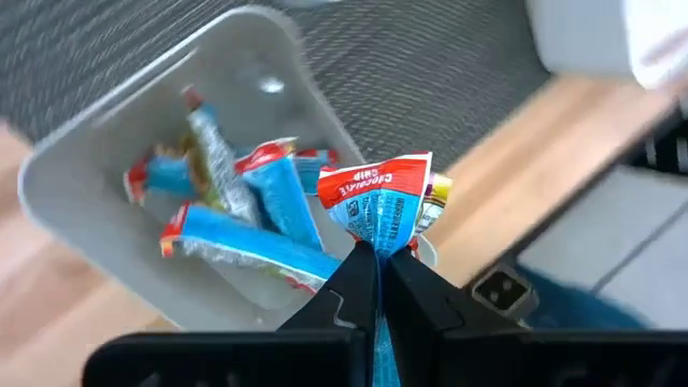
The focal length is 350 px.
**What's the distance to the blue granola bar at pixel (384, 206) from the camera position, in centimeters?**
around 9.7 centimeters

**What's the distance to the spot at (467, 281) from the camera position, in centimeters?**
around 36.4 centimeters

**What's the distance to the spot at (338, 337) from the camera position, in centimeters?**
around 3.5 centimeters

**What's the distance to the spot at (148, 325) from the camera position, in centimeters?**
around 25.7 centimeters

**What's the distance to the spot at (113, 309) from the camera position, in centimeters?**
around 24.5 centimeters

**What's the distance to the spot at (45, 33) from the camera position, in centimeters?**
around 18.7 centimeters

